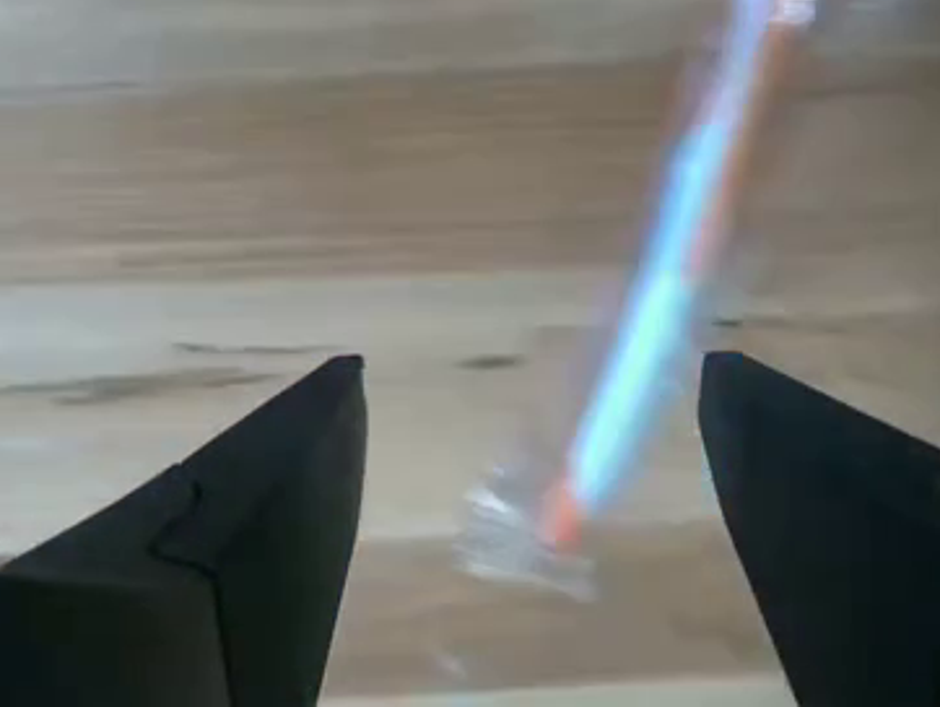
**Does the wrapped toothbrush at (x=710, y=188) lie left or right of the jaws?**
The answer is right.

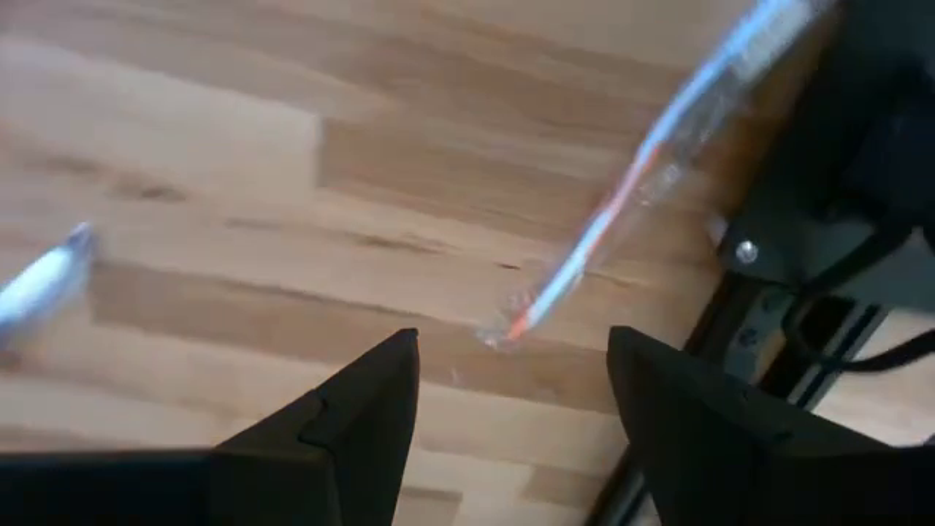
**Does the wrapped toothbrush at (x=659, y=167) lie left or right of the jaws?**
The answer is right.

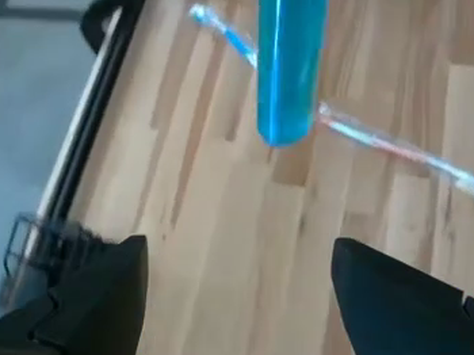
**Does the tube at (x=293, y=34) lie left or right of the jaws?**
The answer is right.

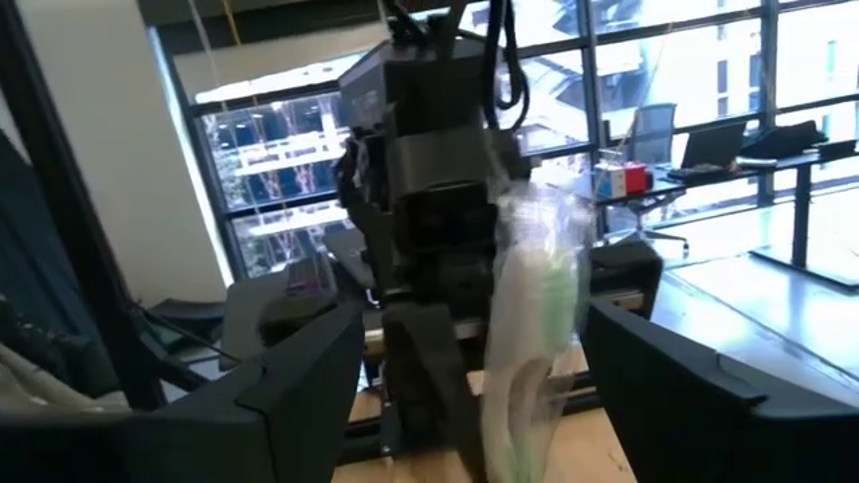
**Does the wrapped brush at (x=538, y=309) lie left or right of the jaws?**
The answer is right.

